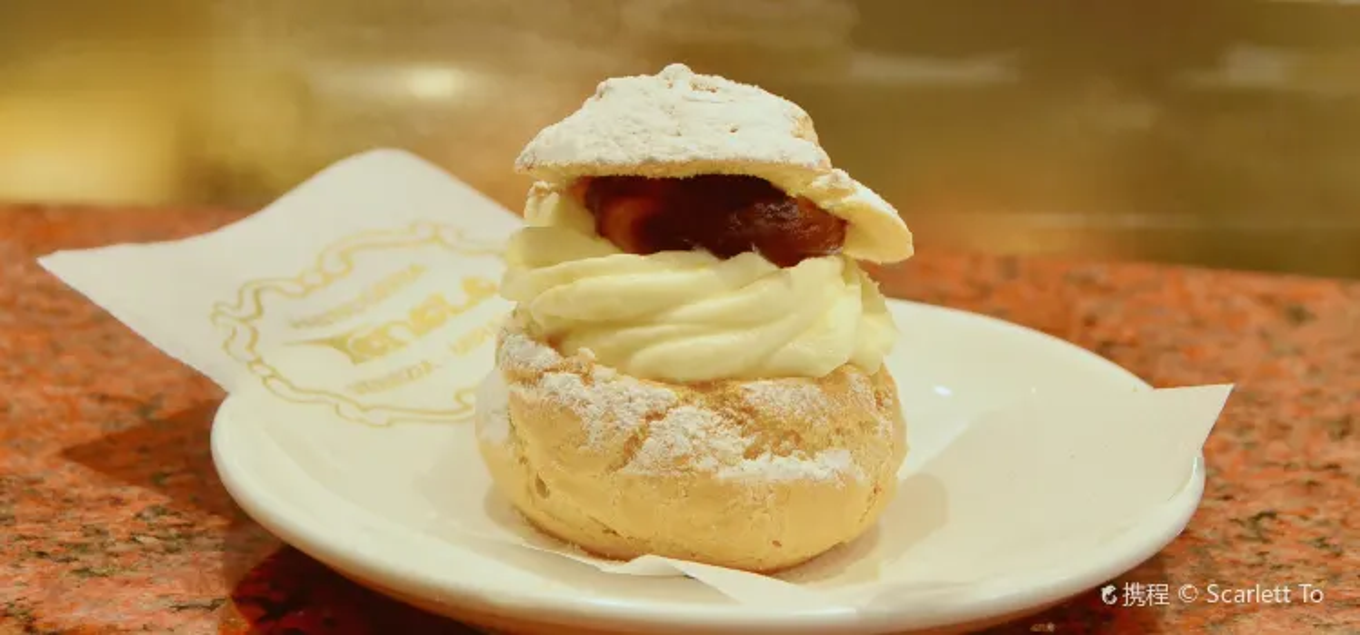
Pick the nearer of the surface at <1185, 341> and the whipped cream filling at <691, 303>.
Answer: whipped cream filling at <691, 303>
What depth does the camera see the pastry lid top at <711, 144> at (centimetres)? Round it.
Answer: 37
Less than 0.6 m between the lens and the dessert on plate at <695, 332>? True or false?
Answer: True
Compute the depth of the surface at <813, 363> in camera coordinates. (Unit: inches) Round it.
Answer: 15
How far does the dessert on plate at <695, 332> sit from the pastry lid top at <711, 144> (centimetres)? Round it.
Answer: 4
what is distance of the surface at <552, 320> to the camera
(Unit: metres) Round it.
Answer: 0.39
